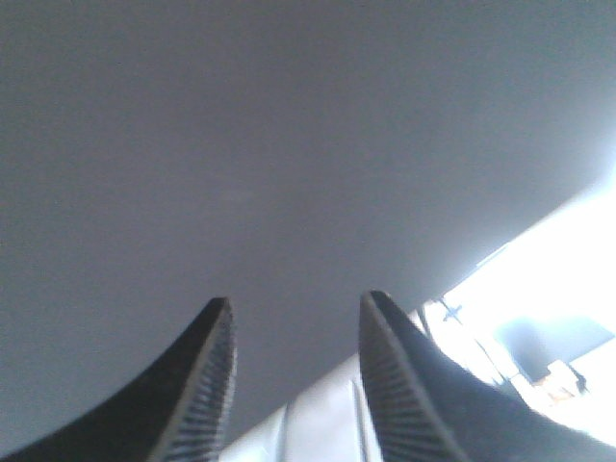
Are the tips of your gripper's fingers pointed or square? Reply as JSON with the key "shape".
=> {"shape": "pointed"}
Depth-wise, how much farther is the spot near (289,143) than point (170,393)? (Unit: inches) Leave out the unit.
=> 7.9
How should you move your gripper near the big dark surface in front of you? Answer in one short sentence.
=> Move slowly and gently so the fingers don't bump or scrape it.
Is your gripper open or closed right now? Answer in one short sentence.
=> It is open, with a clear gap between the two fingers.
